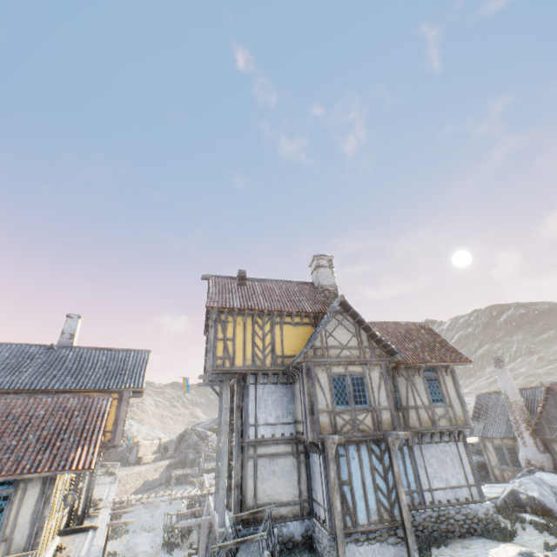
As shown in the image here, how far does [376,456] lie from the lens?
11.4 metres

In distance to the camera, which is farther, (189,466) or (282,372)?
(189,466)

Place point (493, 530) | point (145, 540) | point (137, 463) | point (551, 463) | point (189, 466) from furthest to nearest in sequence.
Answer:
point (189, 466), point (137, 463), point (145, 540), point (551, 463), point (493, 530)

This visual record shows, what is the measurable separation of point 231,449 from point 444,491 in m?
10.2

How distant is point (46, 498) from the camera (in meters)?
10.8

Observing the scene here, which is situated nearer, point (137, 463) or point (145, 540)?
point (145, 540)

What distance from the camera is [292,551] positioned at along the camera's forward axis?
10.9 m

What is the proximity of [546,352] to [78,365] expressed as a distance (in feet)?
361

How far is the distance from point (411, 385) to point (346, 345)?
13.7ft

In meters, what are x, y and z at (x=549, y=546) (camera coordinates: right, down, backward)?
(9.80, 9.67, -10.06)

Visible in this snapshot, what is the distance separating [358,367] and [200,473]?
38771 mm

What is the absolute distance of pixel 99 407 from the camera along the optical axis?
13930mm

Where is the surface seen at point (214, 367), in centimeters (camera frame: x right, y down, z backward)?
(-298, 415, -1295)

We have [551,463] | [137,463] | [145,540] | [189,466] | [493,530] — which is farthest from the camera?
[189,466]

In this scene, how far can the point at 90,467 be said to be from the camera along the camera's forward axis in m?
11.3

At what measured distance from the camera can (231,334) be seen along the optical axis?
1391 centimetres

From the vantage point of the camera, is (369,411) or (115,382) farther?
(115,382)

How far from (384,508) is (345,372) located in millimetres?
5048

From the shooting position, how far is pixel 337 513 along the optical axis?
32.3ft

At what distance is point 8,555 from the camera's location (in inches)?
386

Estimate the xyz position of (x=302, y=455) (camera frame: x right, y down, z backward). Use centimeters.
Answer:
(110, 815, -1282)

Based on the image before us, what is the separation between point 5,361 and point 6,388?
2.47 m

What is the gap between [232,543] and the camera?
875 cm
